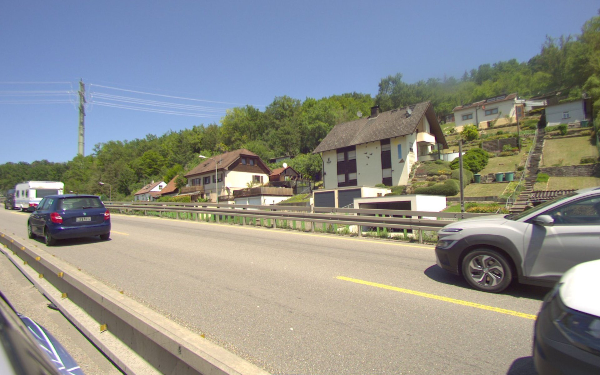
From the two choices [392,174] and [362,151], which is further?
[362,151]

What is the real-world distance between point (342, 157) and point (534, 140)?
26.6 metres

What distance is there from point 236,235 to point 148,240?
278cm

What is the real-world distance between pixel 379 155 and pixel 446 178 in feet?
26.7

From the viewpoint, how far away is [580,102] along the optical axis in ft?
140

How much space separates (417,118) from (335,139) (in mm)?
11368

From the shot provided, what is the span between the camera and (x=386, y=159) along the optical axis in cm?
3648

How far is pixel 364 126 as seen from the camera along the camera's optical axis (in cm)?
4221

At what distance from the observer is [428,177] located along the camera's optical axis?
3282cm

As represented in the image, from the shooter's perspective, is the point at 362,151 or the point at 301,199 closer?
the point at 362,151

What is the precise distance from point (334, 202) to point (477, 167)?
1643 cm

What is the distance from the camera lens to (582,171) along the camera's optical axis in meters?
28.5

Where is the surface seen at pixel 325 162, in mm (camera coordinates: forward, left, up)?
(42668, -4141, 3111)

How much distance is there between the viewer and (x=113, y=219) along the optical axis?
8.33 m

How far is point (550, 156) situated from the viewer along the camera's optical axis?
114ft

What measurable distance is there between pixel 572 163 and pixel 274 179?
38421mm

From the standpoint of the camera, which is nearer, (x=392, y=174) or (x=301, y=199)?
(x=392, y=174)

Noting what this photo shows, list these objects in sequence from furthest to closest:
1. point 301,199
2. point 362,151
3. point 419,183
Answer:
point 301,199 → point 362,151 → point 419,183

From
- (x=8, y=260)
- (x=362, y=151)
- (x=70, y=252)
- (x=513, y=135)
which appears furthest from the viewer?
(x=513, y=135)

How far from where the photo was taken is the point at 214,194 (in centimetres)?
4999

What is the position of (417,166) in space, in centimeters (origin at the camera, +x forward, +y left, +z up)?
(3539, -1392, 216)

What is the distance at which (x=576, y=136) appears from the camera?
39.5 m

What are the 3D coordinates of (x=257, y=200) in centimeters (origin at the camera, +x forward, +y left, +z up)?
(4084, 495, -173)
